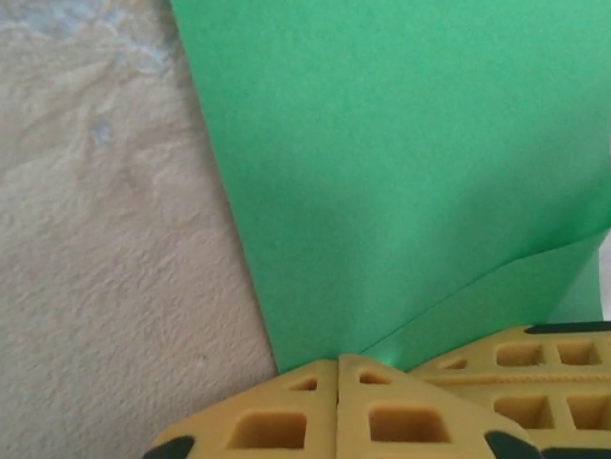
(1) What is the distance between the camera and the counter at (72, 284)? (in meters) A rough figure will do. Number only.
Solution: 0.06
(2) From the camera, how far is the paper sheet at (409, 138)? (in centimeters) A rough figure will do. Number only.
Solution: 8
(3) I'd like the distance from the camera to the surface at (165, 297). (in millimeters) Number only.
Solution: 70
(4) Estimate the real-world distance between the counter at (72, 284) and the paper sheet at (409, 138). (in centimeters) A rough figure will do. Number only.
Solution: 6
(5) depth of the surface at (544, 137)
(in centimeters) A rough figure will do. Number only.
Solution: 10
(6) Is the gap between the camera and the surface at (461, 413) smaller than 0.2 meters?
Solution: yes
